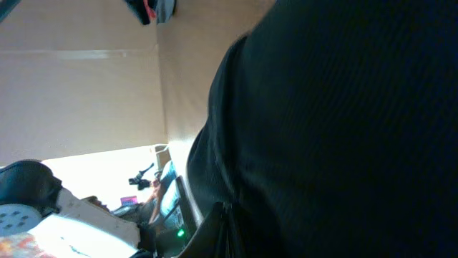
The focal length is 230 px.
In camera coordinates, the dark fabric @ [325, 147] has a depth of 8.4 cm.
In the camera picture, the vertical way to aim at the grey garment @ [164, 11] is up.
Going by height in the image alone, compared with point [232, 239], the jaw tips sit higher.
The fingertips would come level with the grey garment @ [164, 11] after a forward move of 41.2 cm.
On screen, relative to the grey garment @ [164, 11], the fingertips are lower.
